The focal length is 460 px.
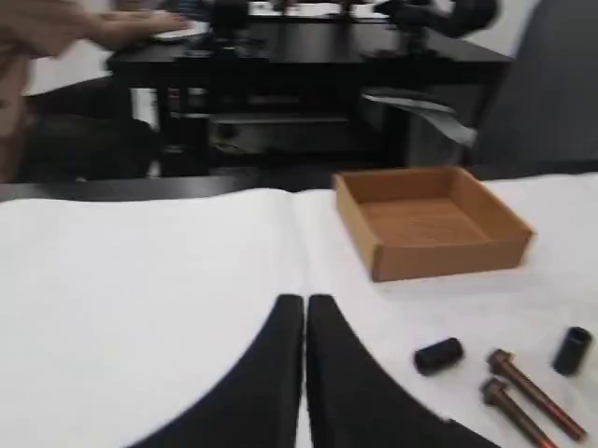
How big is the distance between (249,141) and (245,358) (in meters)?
2.490

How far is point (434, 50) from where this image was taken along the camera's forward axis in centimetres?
141.6

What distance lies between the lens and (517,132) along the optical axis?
1.065 metres

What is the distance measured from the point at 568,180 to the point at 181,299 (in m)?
0.510

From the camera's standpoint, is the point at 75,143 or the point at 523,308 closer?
the point at 523,308

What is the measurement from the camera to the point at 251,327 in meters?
0.355

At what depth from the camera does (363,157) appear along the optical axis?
2281mm

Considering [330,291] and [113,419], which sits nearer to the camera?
[113,419]

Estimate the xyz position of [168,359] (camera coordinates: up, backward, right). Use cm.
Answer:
(-11.0, -32.7, -9.2)

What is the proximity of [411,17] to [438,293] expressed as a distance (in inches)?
36.66

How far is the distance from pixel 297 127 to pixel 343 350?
8.811 feet

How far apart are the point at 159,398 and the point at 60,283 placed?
6.46 inches

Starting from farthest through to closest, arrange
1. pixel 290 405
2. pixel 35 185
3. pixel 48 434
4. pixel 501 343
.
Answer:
pixel 35 185 > pixel 501 343 > pixel 48 434 > pixel 290 405

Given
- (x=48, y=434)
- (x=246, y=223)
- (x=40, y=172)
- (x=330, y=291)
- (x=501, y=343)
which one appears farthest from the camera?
(x=40, y=172)

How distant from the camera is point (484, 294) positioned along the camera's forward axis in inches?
15.61

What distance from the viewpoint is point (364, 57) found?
1336 millimetres

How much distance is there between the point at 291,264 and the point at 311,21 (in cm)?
175.0

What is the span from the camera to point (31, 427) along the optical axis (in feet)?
0.918

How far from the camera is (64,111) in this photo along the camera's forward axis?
127.4 centimetres

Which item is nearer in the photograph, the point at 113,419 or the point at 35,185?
the point at 113,419

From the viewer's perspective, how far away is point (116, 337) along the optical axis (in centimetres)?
34.5

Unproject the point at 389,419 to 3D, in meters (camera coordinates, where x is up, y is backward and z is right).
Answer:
(-0.030, -0.066, 0.013)

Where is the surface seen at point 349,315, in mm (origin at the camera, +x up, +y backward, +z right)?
(-89, -369, 40)
